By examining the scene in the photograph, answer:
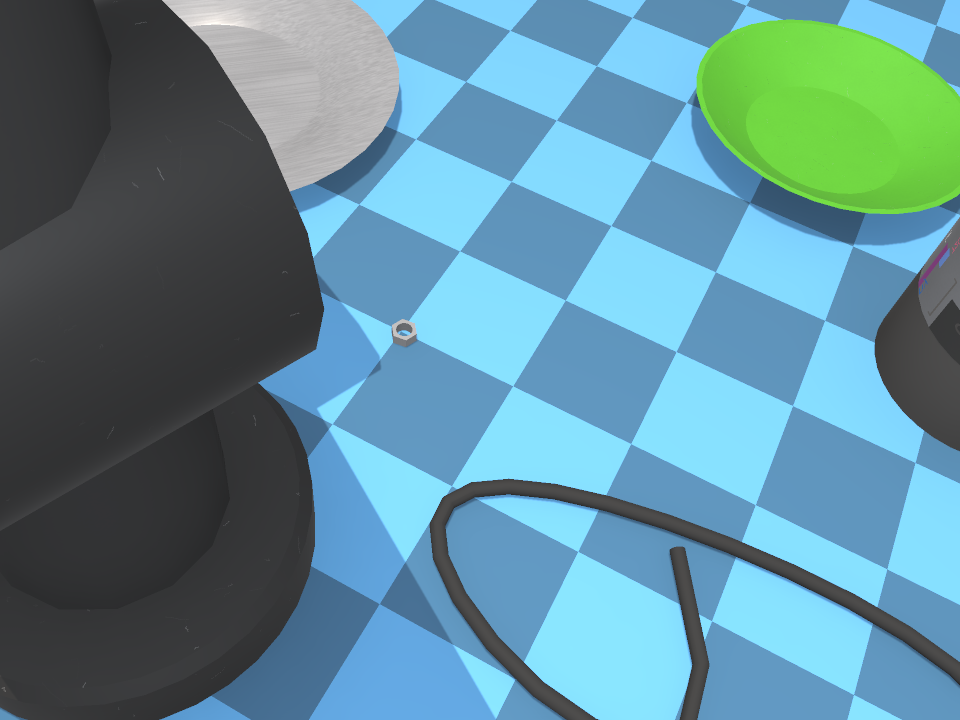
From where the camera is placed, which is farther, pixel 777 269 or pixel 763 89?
pixel 763 89

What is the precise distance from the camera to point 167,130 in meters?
0.183

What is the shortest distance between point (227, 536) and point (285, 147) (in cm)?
21.1

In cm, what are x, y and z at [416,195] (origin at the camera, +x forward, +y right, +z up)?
(43.8, -3.0, 7.7)

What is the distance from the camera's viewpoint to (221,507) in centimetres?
29.4

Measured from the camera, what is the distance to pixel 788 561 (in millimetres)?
349

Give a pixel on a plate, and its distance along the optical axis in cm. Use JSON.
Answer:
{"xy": [834, 115], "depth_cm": 49.8}

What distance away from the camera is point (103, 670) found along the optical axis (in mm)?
268

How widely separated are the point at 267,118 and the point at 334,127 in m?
0.035

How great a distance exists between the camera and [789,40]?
0.510 meters

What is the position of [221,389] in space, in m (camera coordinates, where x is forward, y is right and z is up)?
(0.213, -0.059, -0.007)

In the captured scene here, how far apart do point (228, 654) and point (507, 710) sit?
0.093 metres

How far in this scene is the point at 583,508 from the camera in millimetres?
353

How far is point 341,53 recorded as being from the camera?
475 mm

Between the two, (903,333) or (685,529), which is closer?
(685,529)

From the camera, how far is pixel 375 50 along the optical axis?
473 mm

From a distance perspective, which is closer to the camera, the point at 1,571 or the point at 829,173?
the point at 1,571

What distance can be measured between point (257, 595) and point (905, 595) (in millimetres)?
234
